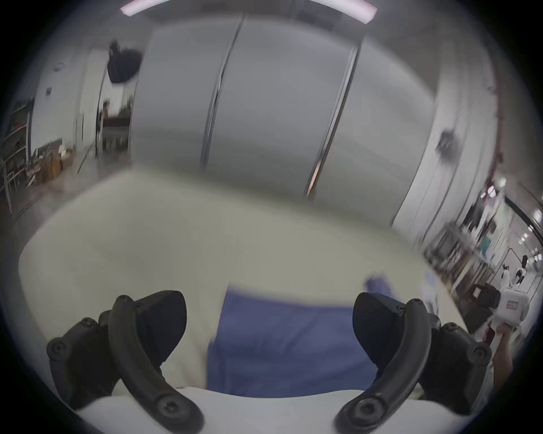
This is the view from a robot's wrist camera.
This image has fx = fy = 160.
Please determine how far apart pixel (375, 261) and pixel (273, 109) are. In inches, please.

roughly 50.9 inches

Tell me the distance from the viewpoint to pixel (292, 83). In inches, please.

roughly 39.4 inches

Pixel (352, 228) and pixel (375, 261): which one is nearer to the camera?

pixel (375, 261)

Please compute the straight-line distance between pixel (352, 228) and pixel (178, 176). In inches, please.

roughly 41.7 inches

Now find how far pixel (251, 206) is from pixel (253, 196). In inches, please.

roughly 5.0 inches

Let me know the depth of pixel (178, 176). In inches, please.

roughly 31.1 inches

